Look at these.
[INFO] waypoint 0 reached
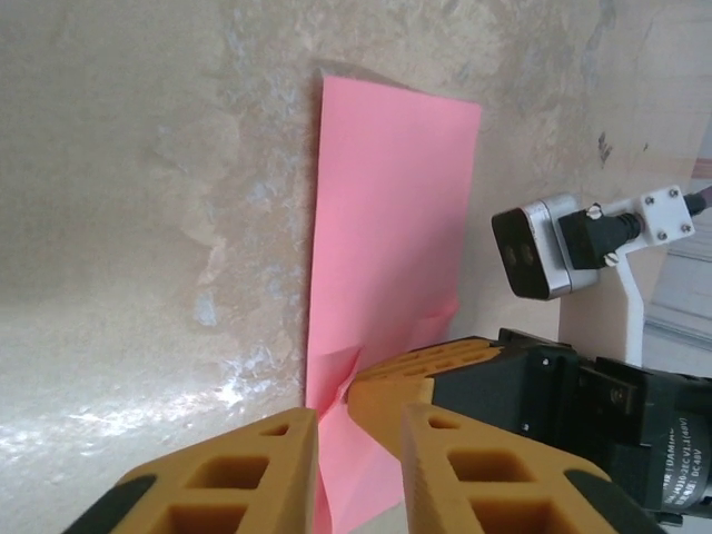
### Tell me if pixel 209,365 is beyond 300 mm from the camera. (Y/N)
N

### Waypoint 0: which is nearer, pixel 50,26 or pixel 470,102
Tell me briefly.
Pixel 50,26.

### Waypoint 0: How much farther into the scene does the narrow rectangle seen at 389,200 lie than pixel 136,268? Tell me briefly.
Around 60 mm deeper.

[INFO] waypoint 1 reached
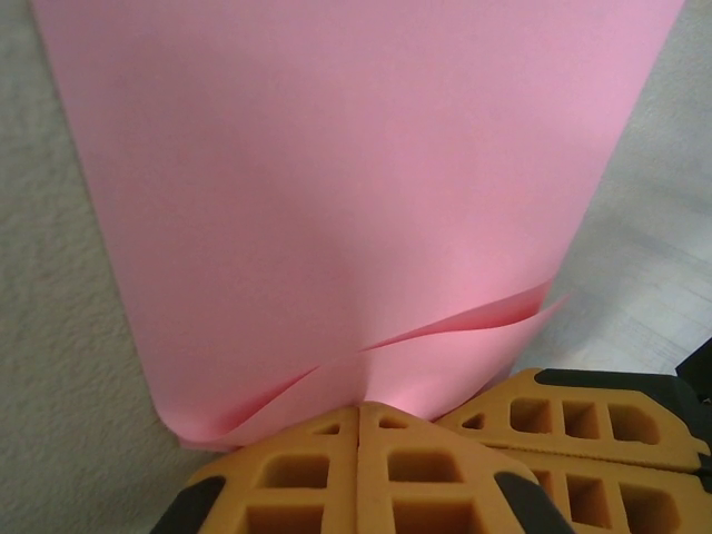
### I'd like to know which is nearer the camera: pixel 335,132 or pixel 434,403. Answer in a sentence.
Pixel 335,132 is nearer.

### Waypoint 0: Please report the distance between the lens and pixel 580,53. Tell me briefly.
Roughly 256 mm.

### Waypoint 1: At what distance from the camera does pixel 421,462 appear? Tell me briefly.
Close to 72 mm.

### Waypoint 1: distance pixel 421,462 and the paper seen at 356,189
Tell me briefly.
About 46 mm, straight-line.

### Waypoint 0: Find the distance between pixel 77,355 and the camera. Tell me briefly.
Maybe 111 mm.

